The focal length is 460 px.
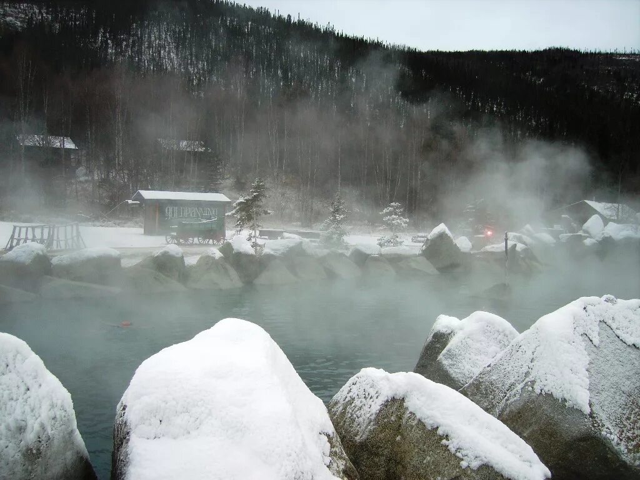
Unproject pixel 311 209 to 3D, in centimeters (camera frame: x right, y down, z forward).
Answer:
(-74, -271, 3994)

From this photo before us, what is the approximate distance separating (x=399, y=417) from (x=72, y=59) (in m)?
57.3

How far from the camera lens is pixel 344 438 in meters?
3.14

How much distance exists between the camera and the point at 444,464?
2.70 metres

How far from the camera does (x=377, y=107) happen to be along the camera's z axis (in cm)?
5478

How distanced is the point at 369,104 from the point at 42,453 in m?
56.2

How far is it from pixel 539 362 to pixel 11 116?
43.6m

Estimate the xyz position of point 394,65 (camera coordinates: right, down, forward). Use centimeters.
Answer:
(1061, -2472, 6481)

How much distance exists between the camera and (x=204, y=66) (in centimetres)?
6047

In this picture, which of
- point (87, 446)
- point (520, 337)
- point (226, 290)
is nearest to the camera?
point (520, 337)

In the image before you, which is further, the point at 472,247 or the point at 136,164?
the point at 136,164

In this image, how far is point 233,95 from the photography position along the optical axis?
53281mm

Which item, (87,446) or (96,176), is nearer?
(87,446)

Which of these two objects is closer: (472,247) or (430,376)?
(430,376)

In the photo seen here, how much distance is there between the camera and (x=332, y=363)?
8102mm

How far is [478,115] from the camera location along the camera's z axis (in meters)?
56.8

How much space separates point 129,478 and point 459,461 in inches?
70.6

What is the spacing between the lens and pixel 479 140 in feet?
175

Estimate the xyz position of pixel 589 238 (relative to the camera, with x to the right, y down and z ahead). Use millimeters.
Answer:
(16961, -98, 28766)

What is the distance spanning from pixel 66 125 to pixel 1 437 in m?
46.0

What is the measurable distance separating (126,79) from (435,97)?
1428 inches

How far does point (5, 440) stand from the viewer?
2.43 m

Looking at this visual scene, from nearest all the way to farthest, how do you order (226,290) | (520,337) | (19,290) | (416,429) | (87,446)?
1. (416,429)
2. (520,337)
3. (87,446)
4. (19,290)
5. (226,290)
